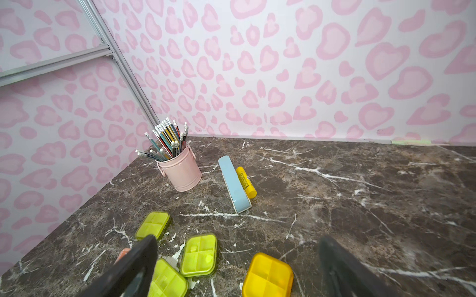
Question: Would the gripper still be short of the blue-grey stapler located at (242, 204) after advancing 37 cm in the direction it points?
Answer: No

Question: What is the lateral distance, with direction, from the gripper tips to the pink pencil cup located at (179, 168)?
Answer: From here, 15.9 cm to the left.

Question: Please estimate the fingertips' distance from the yellow glue stick located at (250, 190).
Answer: 31.8 cm away.

Question: The blue-grey stapler located at (242, 204) left of the gripper?
Answer: No

Question: How far forward until the jaws are level with the pink pencil cup located at (179, 168)?
Answer: Close to 32.4 cm.

